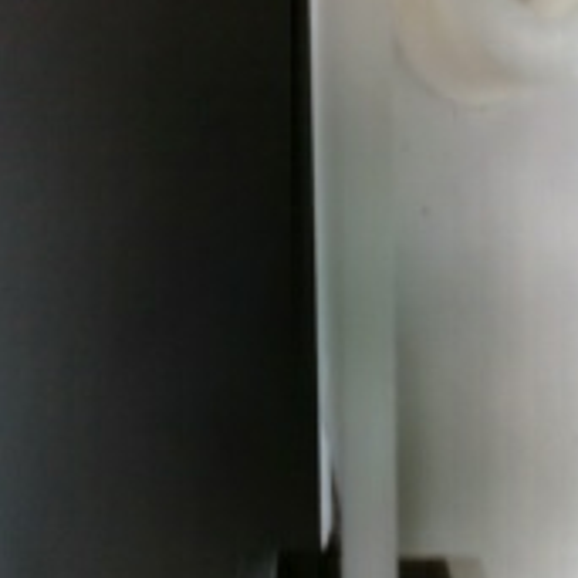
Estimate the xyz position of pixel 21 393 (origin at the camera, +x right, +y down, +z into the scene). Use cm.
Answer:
(-5.3, 1.2, 11.1)

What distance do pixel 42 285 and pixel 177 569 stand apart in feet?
0.143

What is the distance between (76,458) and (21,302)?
21 mm

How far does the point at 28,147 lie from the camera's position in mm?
103

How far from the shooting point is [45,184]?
0.105 meters

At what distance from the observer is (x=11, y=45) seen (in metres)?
0.101

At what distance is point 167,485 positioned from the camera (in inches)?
4.54

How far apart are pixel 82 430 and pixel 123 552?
1.8cm

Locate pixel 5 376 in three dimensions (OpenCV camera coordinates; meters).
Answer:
(-0.056, 0.010, 0.110)

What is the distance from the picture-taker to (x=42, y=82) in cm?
10.2

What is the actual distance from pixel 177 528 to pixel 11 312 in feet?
0.134

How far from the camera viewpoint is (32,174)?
4.11 inches

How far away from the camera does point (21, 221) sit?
0.106m

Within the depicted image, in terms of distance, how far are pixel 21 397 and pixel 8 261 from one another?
16 mm

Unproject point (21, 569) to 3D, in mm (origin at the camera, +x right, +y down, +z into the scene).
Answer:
(-57, 34, 117)

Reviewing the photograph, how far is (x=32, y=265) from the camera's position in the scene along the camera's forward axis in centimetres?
10.7

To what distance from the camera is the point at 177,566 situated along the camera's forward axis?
4.66 inches

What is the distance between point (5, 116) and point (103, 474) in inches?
1.72
